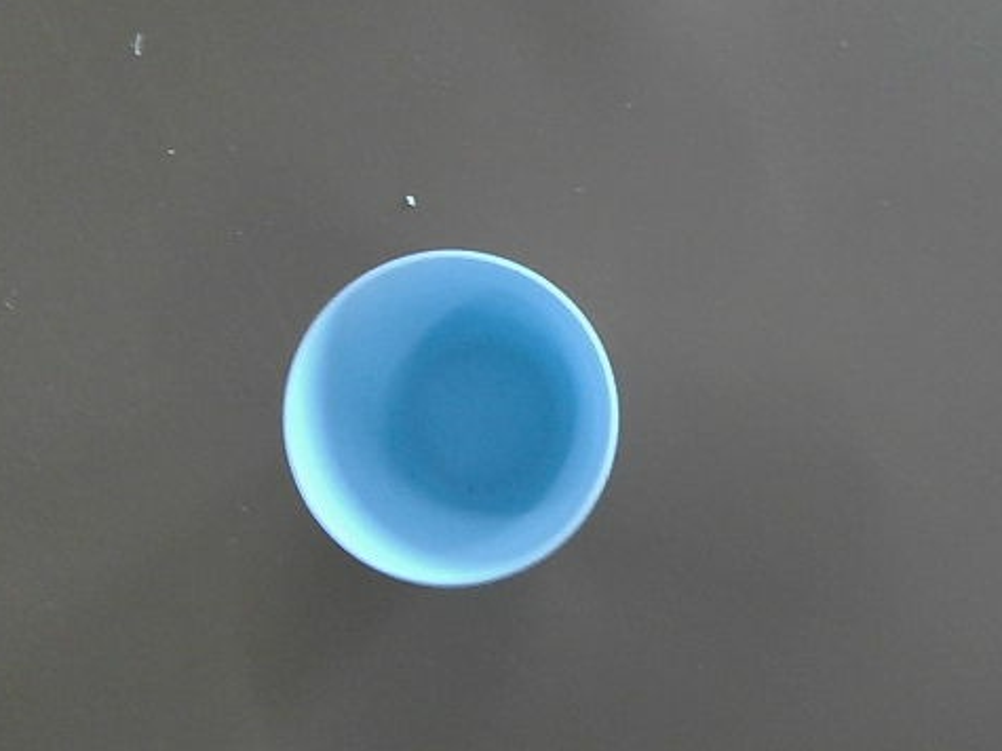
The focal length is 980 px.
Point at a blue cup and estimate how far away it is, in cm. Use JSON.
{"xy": [452, 416], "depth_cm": 29.9}
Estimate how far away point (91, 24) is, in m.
0.309
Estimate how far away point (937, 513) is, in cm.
30.5
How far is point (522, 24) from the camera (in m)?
0.314
